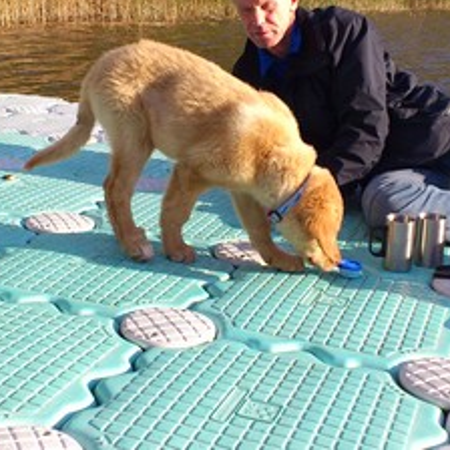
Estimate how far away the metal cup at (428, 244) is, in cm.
297.5
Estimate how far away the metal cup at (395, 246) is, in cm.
292.2
